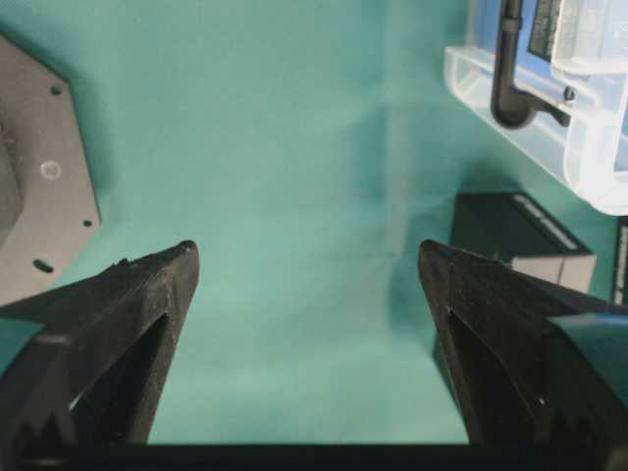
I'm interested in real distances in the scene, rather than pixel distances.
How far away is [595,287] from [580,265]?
138 mm

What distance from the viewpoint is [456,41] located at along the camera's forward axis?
378 millimetres

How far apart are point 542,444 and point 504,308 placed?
0.024 meters

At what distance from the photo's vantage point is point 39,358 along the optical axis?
0.092 m

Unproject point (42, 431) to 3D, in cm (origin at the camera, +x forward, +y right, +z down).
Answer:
(9.1, -3.8, 2.9)

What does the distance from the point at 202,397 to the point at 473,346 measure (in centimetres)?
36.5

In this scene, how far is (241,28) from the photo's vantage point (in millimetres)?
354

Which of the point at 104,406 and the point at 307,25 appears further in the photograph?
the point at 307,25

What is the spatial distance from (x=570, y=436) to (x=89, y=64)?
12.94 inches

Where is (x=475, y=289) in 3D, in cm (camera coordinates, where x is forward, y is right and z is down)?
(12.2, 3.3, 1.2)

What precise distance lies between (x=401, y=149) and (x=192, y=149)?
13.3 centimetres

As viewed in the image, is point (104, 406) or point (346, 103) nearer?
point (104, 406)

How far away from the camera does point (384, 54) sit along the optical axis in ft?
1.228

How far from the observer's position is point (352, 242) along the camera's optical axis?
0.429m

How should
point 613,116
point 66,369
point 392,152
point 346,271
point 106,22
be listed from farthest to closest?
1. point 346,271
2. point 392,152
3. point 106,22
4. point 613,116
5. point 66,369

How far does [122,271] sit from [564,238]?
0.308 meters

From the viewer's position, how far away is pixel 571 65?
0.230 m

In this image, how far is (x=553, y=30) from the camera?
280mm

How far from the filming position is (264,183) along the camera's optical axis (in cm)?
39.9

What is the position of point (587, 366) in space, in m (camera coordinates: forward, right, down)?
(0.088, 0.040, 0.019)

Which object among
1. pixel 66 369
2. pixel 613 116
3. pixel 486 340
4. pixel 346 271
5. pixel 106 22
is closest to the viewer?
pixel 66 369

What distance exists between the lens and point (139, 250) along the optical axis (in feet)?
1.330

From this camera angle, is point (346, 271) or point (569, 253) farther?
point (346, 271)
